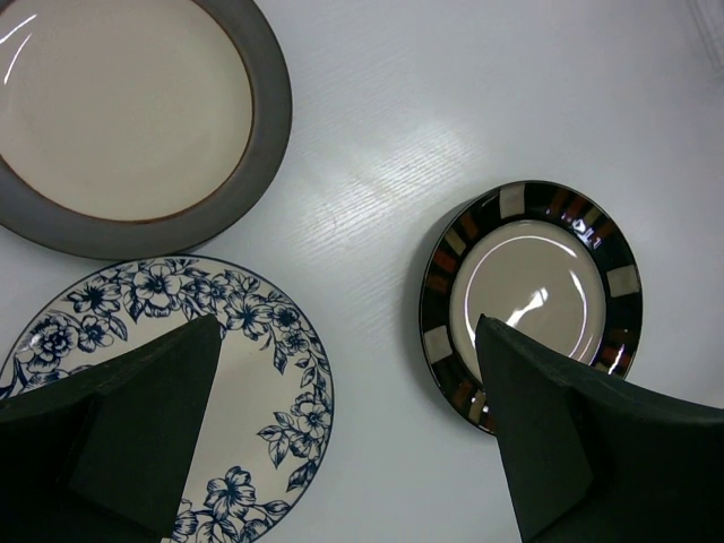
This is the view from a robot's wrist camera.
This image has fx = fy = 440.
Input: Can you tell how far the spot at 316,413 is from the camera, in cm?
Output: 33.4
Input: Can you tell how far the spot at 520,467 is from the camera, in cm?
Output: 10.9
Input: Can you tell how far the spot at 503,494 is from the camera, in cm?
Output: 39.3
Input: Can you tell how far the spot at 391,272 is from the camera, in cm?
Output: 36.6
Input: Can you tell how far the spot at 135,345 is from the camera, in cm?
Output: 30.8
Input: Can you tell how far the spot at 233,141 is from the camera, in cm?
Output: 32.1
